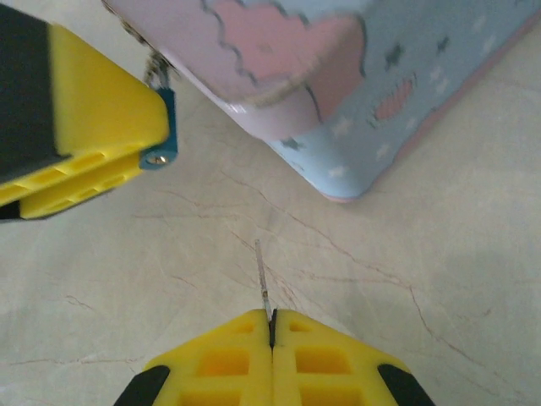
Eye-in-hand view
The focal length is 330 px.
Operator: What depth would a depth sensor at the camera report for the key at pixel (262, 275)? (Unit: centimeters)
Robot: Estimated at 15.0 cm.
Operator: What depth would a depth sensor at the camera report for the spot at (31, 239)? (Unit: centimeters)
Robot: Estimated at 26.0 cm.
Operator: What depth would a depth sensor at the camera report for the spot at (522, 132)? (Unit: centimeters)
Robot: Estimated at 11.2 cm.
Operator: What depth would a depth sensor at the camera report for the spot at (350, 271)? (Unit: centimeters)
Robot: Estimated at 13.1 cm.
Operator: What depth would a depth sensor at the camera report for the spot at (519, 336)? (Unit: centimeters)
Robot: Estimated at 10.1 cm.
